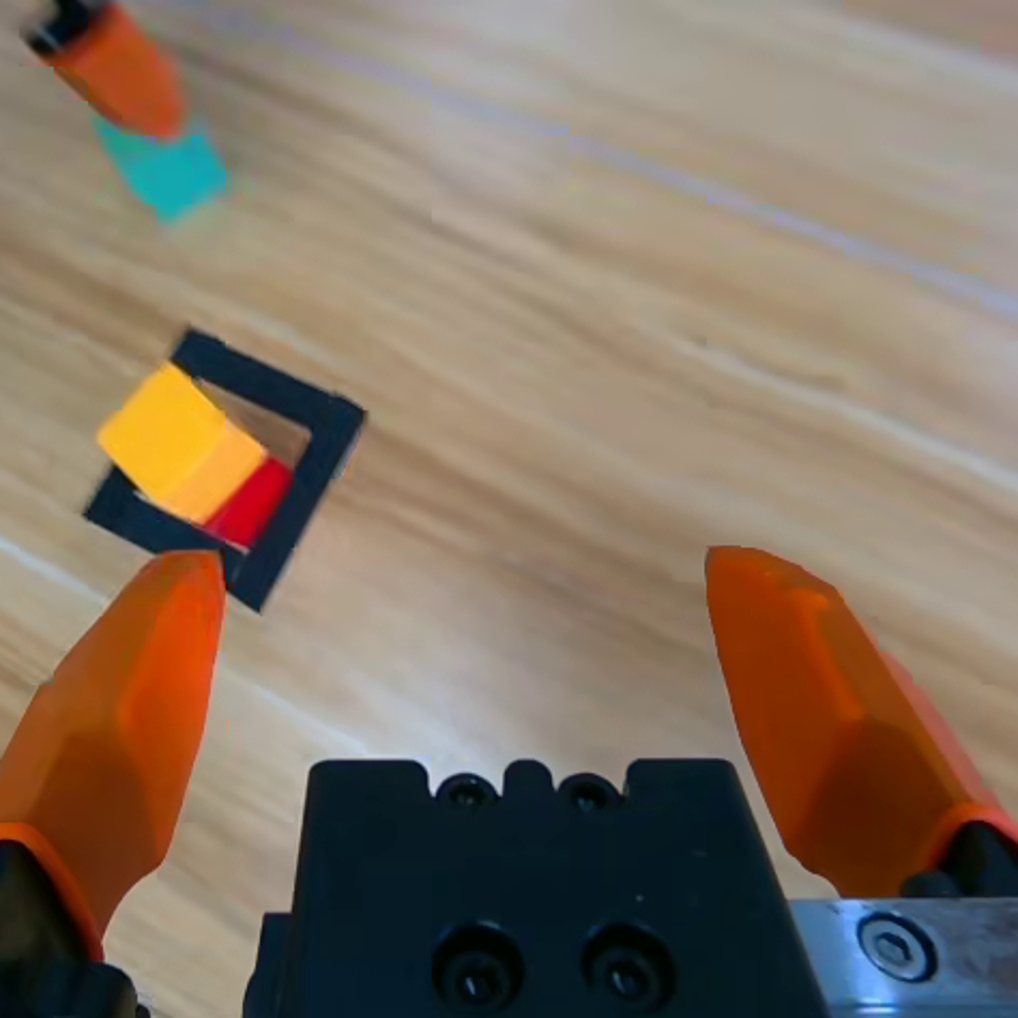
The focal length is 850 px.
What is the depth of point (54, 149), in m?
0.432
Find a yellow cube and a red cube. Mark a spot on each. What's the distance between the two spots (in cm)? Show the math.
Yellow cube: pixel (177, 439), depth ≈ 30.2 cm
Red cube: pixel (256, 507), depth ≈ 36.1 cm
Offset in the image plane ≈ 2.8 cm
Depth offset = 36.1 - 30.2 = 5.9 cm
Straight-line distance = √(offset in the image plane² + depth offset²) = √(2.8² + 5.9²) = 6.5 cm
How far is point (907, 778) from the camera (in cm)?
9.7
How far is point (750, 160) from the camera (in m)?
0.371
